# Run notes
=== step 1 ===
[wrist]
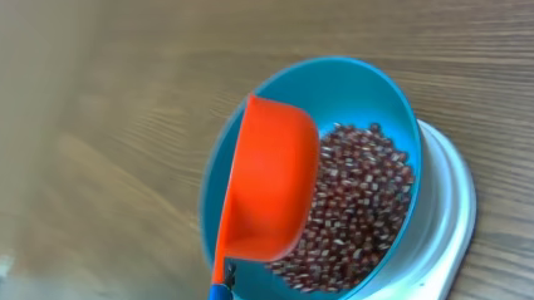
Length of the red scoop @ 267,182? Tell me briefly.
Probably 2.2 in.
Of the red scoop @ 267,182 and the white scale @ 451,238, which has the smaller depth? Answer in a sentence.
The red scoop is closer to the camera.
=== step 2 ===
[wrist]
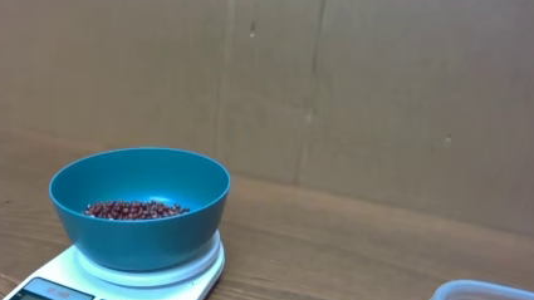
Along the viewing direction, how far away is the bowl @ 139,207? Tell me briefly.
Depth: 17.1 in.
